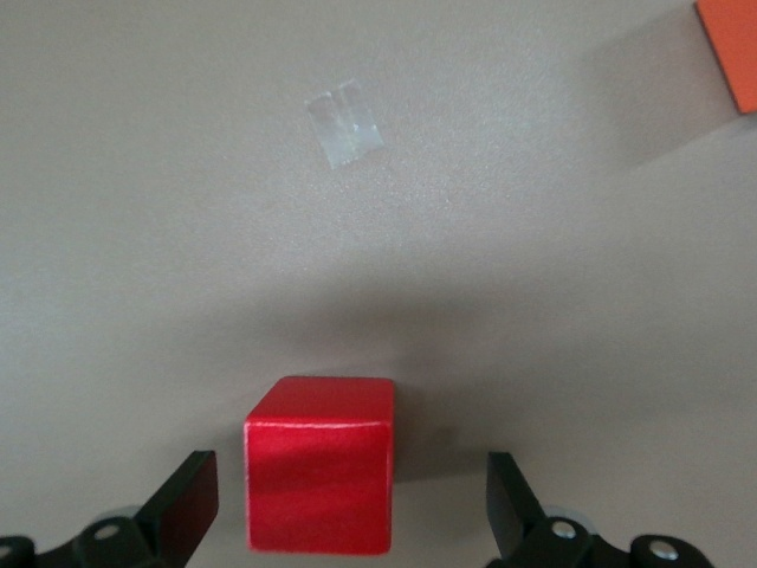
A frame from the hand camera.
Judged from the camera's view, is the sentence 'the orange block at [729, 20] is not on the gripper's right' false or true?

false

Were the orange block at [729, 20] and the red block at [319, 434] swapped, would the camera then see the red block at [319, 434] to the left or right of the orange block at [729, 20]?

right

